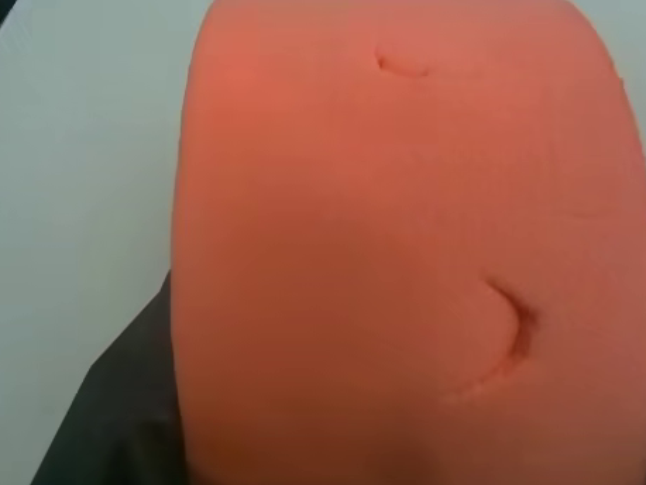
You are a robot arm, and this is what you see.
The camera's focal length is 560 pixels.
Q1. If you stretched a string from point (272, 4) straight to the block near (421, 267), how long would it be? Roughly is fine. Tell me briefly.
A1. Roughly 4 centimeters in a straight line.

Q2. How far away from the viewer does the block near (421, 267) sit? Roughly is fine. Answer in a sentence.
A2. The depth is 6 centimeters.

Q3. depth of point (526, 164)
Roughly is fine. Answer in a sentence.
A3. It's 6 centimeters away.

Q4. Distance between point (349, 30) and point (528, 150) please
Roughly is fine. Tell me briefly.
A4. ~3 centimeters

